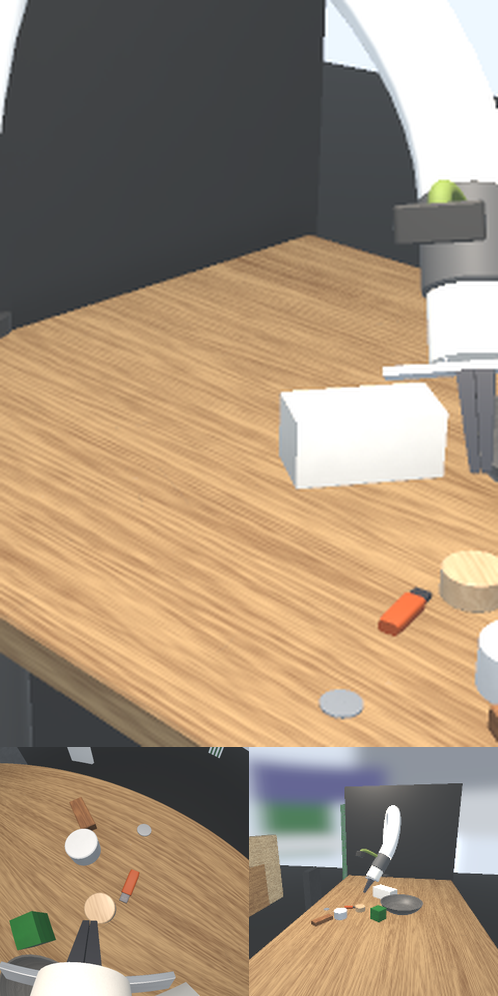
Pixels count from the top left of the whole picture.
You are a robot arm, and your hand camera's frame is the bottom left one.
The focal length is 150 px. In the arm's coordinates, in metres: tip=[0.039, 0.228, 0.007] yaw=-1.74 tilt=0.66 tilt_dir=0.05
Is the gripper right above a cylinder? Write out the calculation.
Cylinder: pixel (100, 907)
Going straight down, the gripper lands at: (100, 921)
Gap right in the image ~ -0.001 m
Gap up in the image ~ 0.018 m
Image right, in the arm's axes = (cos(yaw), sin(yaw)) = (cos(-1.74), sin(-1.74)) = (-0.168, -0.986)
Image up, in the arm's axes = (-sin(yaw), cos(yaw)) = (0.986, -0.168)
Move = gap right * image right + gap up * image up = -0.001 * (-0.168, -0.986) + 0.018 * (0.986, -0.168) = (0.018, -0.002) m
Target = tip + move = (0.039, 0.228) + (0.018, -0.002) = (0.057, 0.226) m
Distance to move = sqrt(0.018**2 + (-0.002)**2) = 0.018 m
Lined up (within 0.02 m)? 0.018 < 0.02, so yes
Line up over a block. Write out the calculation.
Block: pixel (31, 930)
Going straight down, the gripper lands at: (100, 921)
Gap right in the image ~ -0.087 m
Gap up in the image ~ -0.018 m
Image right, in the arm's axes = (cos(yaw), sin(yaw)) = (cos(-1.74), sin(-1.74)) = (-0.168, -0.986)
Image up, in the arm's axes = (-sin(yaw), cos(yaw)) = (0.986, -0.168)
Move = gap right * image right + gap up * image up = -0.087 * (-0.168, -0.986) + (-0.018) * (0.986, -0.168) = (-0.003, 0.089) m
Target = tip + move = (0.039, 0.228) + (-0.003, 0.089) = (0.036, 0.317) m
Distance to move = sqrt((-0.003)**2 + 0.089**2) = 0.089 m
Already lined up (within 0.02 m)? 0.089 >= 0.02, so no
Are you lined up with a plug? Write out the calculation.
Plug: pixel (129, 886)
Going straight down, the gripper lands at: (100, 921)
Gap right in the image ~ 0.038 m
Gap up in the image ~ 0.050 m
Image right, in the arm's axes = (cos(yaw), sin(yaw)) = (cos(-1.74), sin(-1.74)) = (-0.168, -0.986)
Image up, in the arm's axes = (-sin(yaw), cos(yaw)) = (0.986, -0.168)
Move = gap right * image right + gap up * image up = 0.038 * (-0.168, -0.986) + 0.050 * (0.986, -0.168) = (0.043, -0.046) m
Target = tip + move = (0.039, 0.228) + (0.043, -0.046) = (0.082, 0.182) m
Distance to move = sqrt(0.043**2 + (-0.046)**2) = 0.063 m
Lined up (within 0.02 m)? 0.063 >= 0.02, so no
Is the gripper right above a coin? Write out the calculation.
Coin: pixel (144, 830)
Going straight down, the gripper lands at: (100, 921)
Gap right in the image ~ 0.066 m
Gap up in the image ~ 0.147 m
Image right, in the arm's axes = (cos(yaw), sin(yaw)) = (cos(-1.74), sin(-1.74)) = (-0.168, -0.986)
Image up, in the arm's axes = (-sin(yaw), cos(yaw)) = (0.986, -0.168)
Move = gap right * image right + gap up * image up = 0.066 * (-0.168, -0.986) + 0.147 * (0.986, -0.168) = (0.134, -0.090) m
Target = tip + move = (0.039, 0.228) + (0.134, -0.090) = (0.173, 0.138) m
Distance to move = sqrt(0.134**2 + (-0.090)**2) = 0.161 m
Lined up (within 0.02 m)? 0.161 >= 0.02, so no
